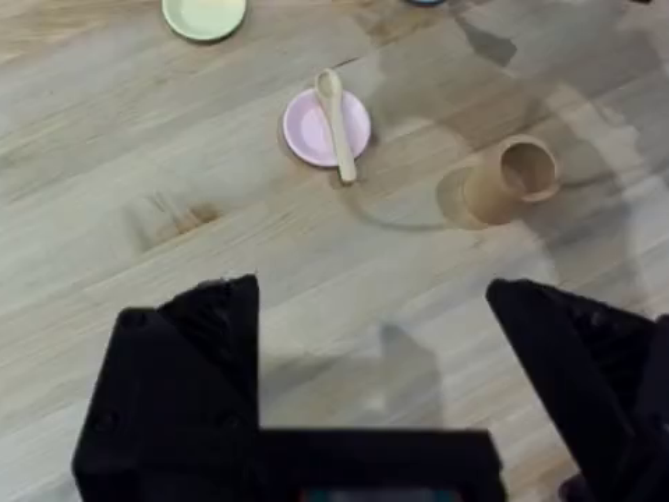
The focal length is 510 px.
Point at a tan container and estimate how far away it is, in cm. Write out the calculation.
Location: (533, 186)
Endpoints: (489, 149), (524, 207)
Span in pixels = sqrt((524 - 489)^2 + (207 - 149)^2) = 68 px
True span: about 5.5 cm
Depth = focal length * true span / span in pixels = 510 * 5.5 / 68 = 41.2 cm
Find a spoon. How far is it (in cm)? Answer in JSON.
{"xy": [328, 84], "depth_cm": 46.4}
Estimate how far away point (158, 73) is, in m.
0.481
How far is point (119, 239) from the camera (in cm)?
44.1
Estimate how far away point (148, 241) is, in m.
0.441
